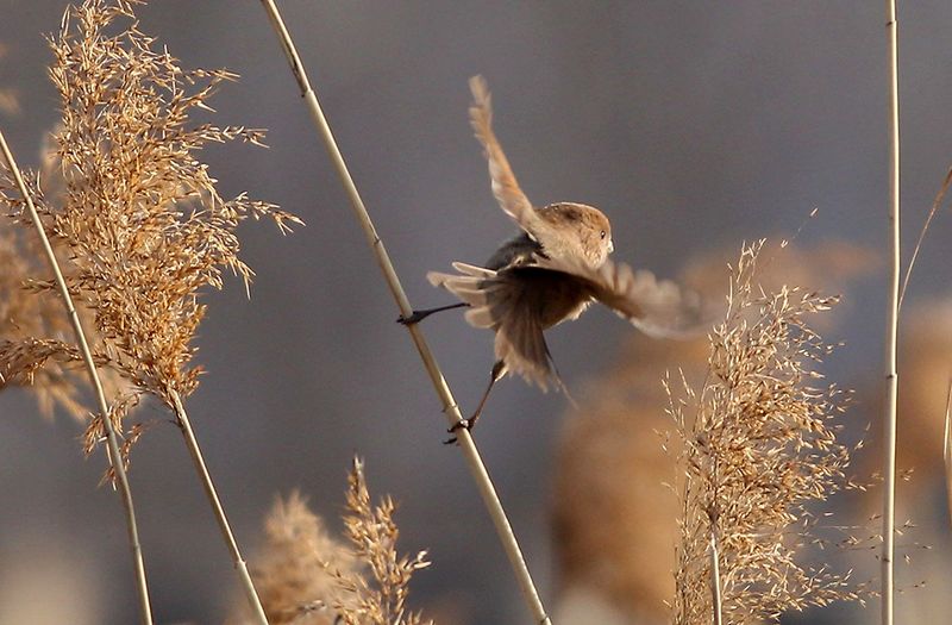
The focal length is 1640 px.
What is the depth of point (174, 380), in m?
0.766
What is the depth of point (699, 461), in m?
0.803
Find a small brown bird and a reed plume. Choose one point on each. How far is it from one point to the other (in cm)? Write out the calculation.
Small brown bird: pixel (547, 274), depth ~ 75.9 cm
Reed plume: pixel (758, 460), depth ~ 82.6 cm
Difference across the image ~ 14.2 cm
Depth difference = 82.6 - 75.9 = 6.7 cm
Total distance = sqrt(difference across the image**2 + depth difference**2) = sqrt(14.2**2 + 6.7**2) = 15.7 cm
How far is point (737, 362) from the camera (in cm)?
79.7
